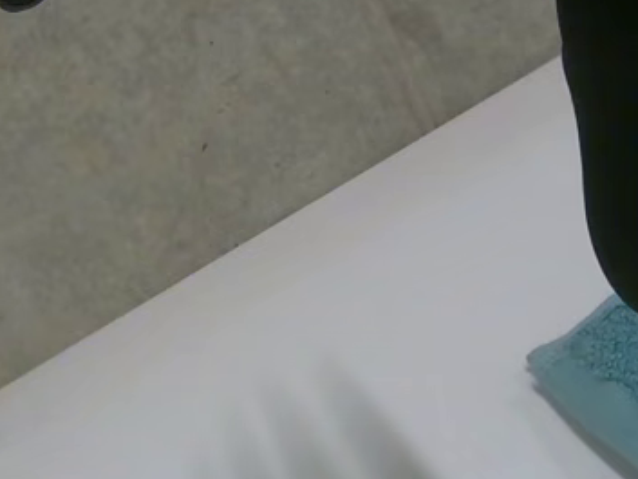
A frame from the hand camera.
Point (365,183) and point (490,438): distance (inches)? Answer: 15.4 inches
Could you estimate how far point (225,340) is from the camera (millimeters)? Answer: 512 millimeters
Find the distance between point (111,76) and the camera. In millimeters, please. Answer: 626 millimeters
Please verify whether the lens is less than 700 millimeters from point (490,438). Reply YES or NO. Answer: YES
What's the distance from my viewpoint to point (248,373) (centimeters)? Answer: 45.5 centimeters
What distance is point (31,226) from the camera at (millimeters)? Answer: 636 millimeters
